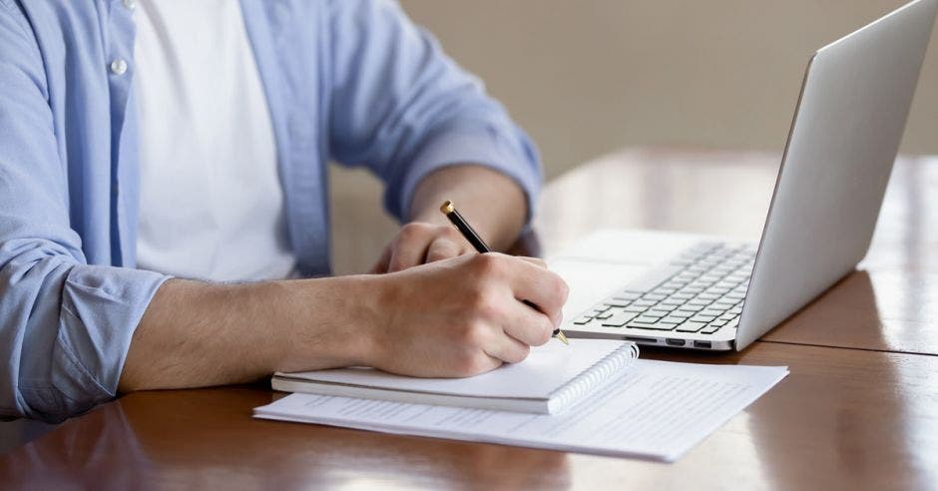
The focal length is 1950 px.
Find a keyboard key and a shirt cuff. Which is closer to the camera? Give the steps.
Keyboard key: at (652, 278), depth ≈ 143.1 cm
Shirt cuff: at (474, 154), depth ≈ 167.6 cm
Comparison: 143.1 < 167.6
Answer: keyboard key
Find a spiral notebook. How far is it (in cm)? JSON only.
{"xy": [484, 390], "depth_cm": 116.3}
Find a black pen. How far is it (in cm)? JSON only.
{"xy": [481, 246], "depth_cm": 128.1}
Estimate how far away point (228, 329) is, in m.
1.220
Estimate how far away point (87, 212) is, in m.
1.455
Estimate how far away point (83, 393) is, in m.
1.226
